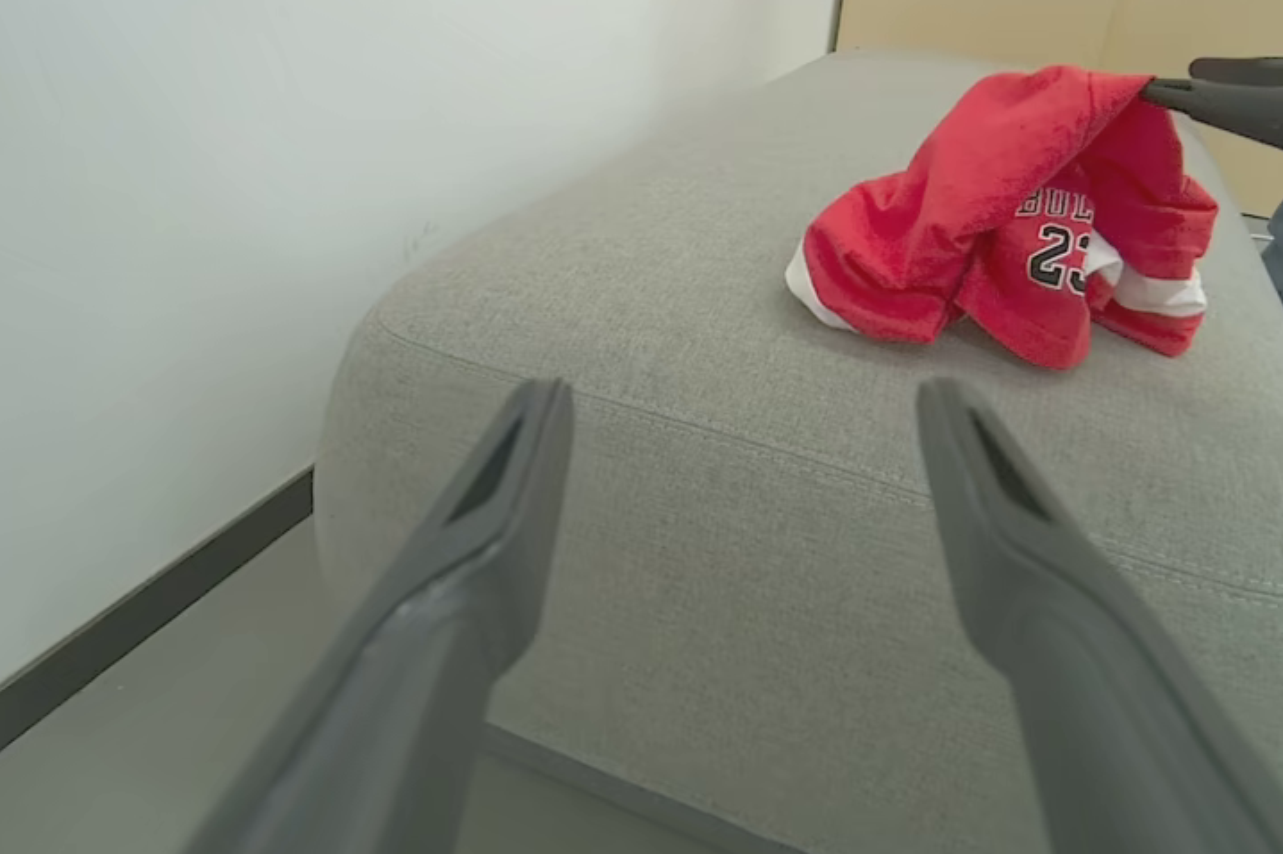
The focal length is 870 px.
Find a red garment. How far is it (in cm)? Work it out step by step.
Location: (1037, 222)
Edges: (989, 333), (1026, 73)
Span in pixels = sqrt((1026 - 989)**2 + (333 - 73)**2) = 263 px
Physical span ~ 11.8 cm
Distance from the camera = focal length * physical span / span in pixels = 870 * 11.8 / 263 = 39.0 cm
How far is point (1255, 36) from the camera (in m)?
1.698
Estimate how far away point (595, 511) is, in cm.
40.4
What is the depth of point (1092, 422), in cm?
38.6
